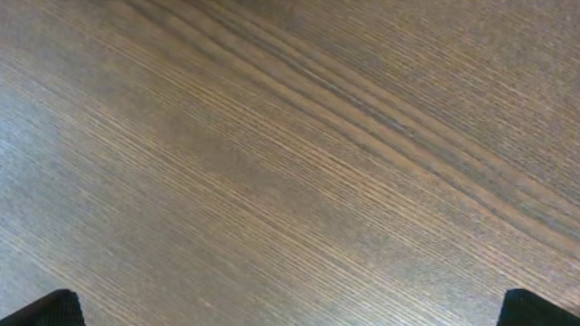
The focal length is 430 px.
Please report the distance between the lens and the spot at pixel (512,321). I need it in millimeters.
89 mm
How far away does the spot at pixel (202,129) sit from the point where this was shot (millimeters)?
272 mm
Give an estimate of the distance between the spot at pixel (429,277) and the spot at pixel (313,97). I need it in millimeters.
128 mm
